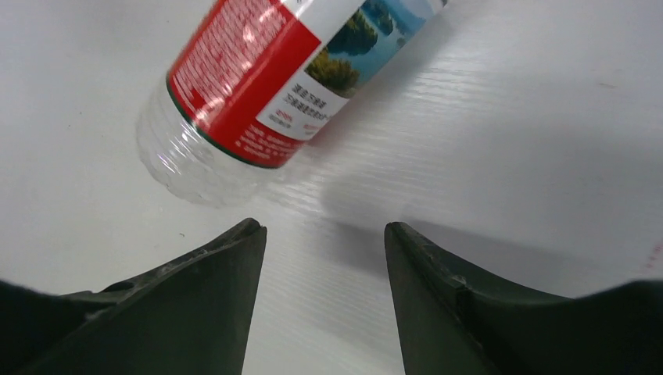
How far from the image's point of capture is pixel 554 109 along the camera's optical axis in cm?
13.4

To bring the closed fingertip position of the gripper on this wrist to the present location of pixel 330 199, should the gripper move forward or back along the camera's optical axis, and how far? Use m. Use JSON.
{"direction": "forward", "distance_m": 0.028}

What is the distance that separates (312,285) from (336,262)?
2.2cm

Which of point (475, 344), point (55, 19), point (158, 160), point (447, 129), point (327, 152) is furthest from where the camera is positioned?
point (55, 19)

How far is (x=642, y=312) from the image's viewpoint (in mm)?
33

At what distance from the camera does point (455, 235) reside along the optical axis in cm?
15.6

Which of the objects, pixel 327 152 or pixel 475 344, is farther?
pixel 327 152

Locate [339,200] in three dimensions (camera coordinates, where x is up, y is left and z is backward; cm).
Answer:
(-0.7, -0.6, -17.5)

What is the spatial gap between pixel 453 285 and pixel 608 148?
4.03 inches

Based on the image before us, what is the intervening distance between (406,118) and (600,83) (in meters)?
0.07

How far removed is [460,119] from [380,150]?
38mm

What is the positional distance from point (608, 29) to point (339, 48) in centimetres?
10.4

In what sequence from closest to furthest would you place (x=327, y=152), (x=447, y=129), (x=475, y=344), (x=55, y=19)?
(x=475, y=344) < (x=447, y=129) < (x=327, y=152) < (x=55, y=19)

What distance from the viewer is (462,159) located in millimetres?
150

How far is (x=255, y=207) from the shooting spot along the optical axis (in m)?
0.20

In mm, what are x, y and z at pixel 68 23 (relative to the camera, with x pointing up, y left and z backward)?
(112, 180, -230)

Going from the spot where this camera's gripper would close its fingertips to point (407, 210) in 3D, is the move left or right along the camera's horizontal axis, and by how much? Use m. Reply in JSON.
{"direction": "right", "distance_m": 0.041}

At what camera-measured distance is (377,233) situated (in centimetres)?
17.1

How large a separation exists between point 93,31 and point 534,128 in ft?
0.88

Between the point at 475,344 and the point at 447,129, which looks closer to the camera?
the point at 475,344

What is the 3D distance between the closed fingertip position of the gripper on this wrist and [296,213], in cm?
4.0

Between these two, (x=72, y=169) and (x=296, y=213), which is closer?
(x=296, y=213)

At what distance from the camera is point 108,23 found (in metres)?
0.22

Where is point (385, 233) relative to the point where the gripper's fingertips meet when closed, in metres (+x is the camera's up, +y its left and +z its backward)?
(-0.004, -0.030, -0.011)

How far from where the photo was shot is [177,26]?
0.643ft

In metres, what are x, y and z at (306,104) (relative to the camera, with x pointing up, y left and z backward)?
(0.028, 0.007, -0.114)

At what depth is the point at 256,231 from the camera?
0.446 ft
